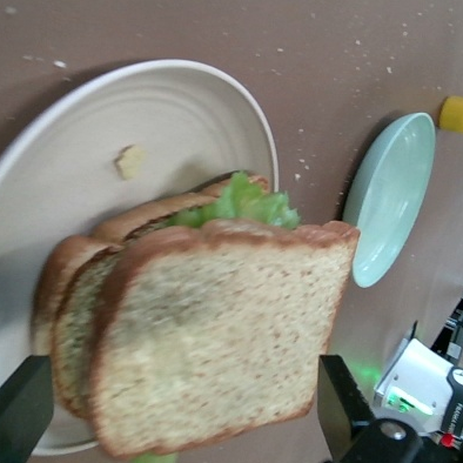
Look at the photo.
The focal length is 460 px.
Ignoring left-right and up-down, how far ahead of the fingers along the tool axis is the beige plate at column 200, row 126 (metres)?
0.094m along the approach axis.
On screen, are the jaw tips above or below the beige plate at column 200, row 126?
In the shot, the jaw tips are below the beige plate at column 200, row 126.
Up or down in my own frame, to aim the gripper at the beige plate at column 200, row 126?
Go up.
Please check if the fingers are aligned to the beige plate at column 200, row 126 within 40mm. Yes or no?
No.
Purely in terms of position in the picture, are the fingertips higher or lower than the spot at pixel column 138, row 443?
The fingertips are higher in the picture.
